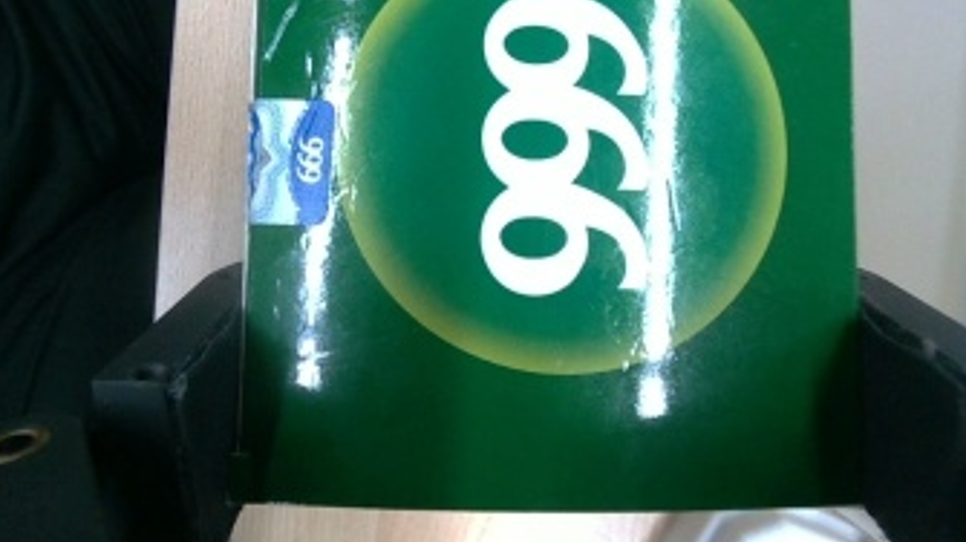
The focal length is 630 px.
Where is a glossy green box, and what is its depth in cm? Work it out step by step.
Position in the image: (555, 298)
Edge pixels: (252, 209), (852, 209)
Span in the image = 852 − 252 = 600 px
Physical span ≈ 7.7 cm
Depth = focal length × physical span ÷ span in the image = 630 × 7.7 ÷ 600 = 8.1 cm
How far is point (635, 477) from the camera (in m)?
0.078
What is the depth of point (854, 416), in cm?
7.9
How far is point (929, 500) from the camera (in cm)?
6.9
